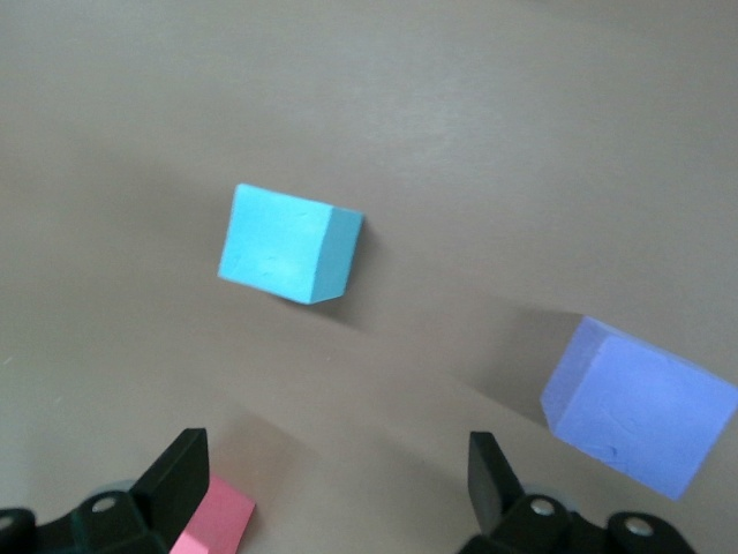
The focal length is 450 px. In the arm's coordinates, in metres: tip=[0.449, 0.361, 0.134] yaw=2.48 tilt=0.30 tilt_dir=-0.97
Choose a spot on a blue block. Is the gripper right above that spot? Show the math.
Blue block: at (637, 406)
Spot straight below the gripper: (414, 360)
Gap right in the image ≈ 0.120 m
Gap up in the image ≈ -0.004 m
Image right, in the arm's axes = (cos(yaw), sin(yaw)) = (cos(2.48), sin(2.48)) = (-0.789, 0.614)
Image up, in the arm's axes = (-sin(yaw), cos(yaw)) = (-0.614, -0.789)
Move = gap right * image right + gap up * image up = 0.120 * (-0.789, 0.614) + (-0.004) * (-0.614, -0.789) = (-0.092, 0.077) m
Goal = tip + move = (0.449, 0.361) + (-0.092, 0.077) = (0.357, 0.438) m
Distance to move = sqrt((-0.092)^2 + 0.077^2) = 0.120 m
Lined up (within 0.02 m)? 0.120 >= 0.02, so no
